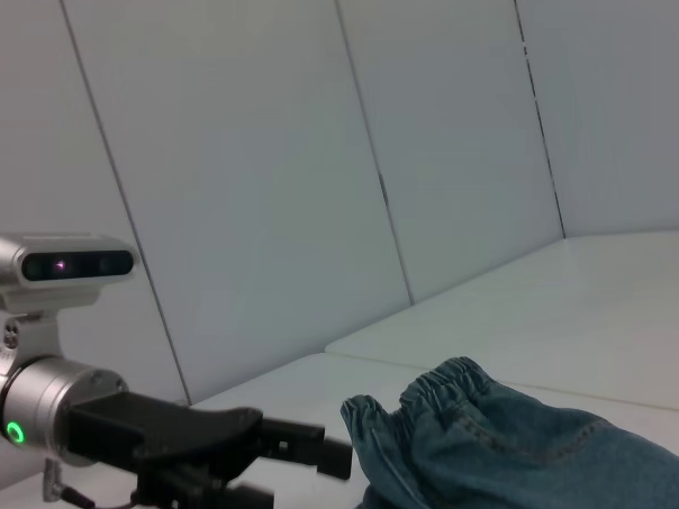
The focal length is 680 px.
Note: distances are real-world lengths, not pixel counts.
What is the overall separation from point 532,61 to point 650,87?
0.22 m

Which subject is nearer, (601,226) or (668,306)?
(668,306)

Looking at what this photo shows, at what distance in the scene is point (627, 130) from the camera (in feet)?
3.66

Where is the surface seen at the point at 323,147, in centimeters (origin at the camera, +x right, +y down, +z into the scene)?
(-2.4, -15.9, 101.3)

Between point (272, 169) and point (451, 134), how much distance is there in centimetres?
33.5

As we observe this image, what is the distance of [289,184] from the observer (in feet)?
3.23

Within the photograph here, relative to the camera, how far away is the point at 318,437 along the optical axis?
1.438ft

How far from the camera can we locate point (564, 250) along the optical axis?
1196mm

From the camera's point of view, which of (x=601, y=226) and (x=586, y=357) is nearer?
(x=586, y=357)

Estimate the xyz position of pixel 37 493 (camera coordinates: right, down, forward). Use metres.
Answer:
(-0.319, 0.254, 0.732)

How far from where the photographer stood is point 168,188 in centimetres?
89.9

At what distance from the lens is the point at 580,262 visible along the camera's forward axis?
1076 millimetres

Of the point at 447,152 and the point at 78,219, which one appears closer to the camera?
the point at 78,219

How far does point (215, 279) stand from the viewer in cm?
93.2

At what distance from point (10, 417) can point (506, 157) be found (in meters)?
0.95

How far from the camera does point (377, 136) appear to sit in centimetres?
106.2

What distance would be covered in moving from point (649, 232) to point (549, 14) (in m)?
0.41
